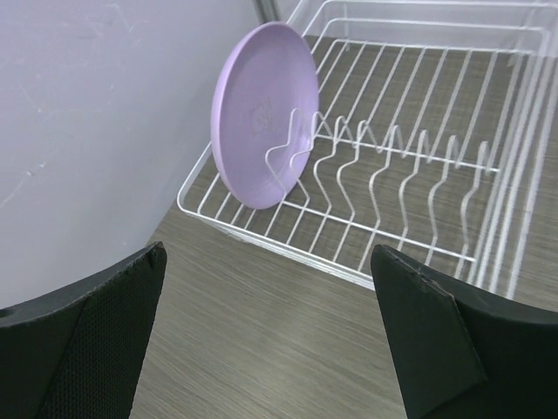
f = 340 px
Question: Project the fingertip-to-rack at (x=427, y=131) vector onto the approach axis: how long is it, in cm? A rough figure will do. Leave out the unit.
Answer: 28

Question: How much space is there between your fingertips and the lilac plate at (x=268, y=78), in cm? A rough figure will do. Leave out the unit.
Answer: 27

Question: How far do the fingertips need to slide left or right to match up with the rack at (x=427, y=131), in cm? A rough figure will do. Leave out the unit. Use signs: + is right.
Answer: 20

